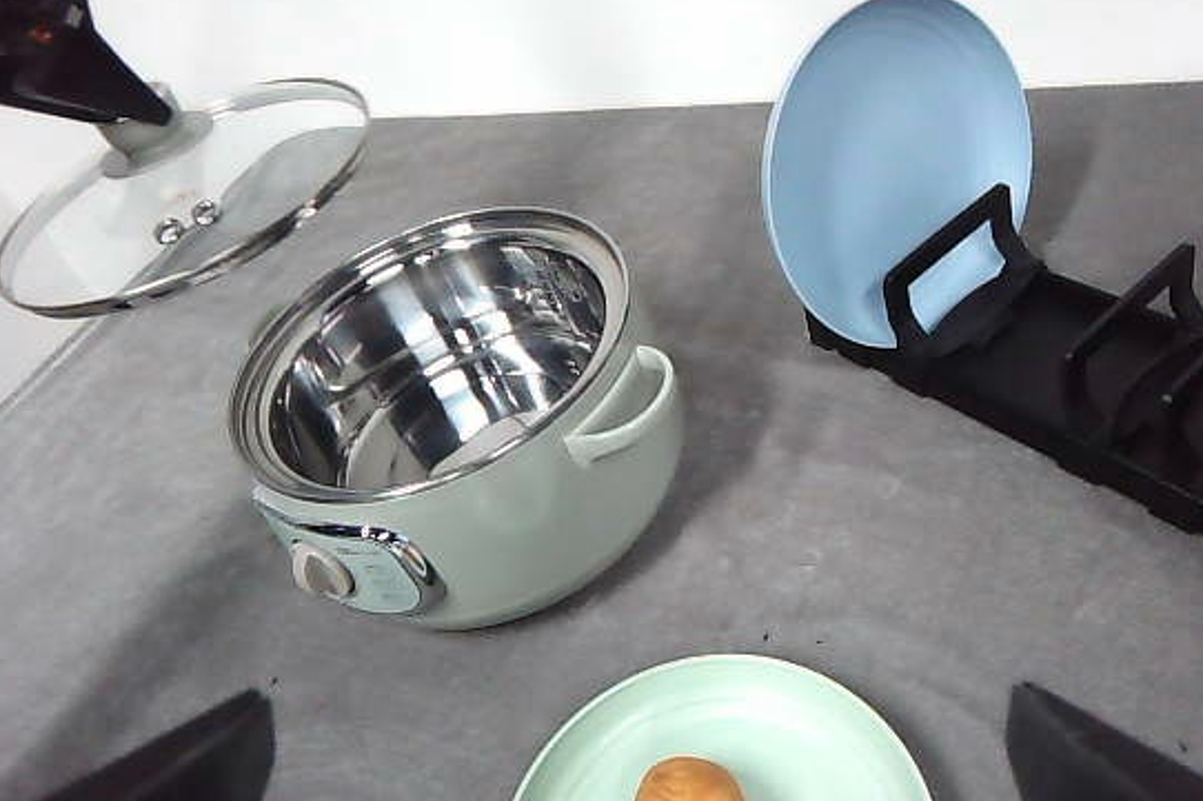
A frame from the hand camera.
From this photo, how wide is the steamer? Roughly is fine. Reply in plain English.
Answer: The steamer measures 22cm across.
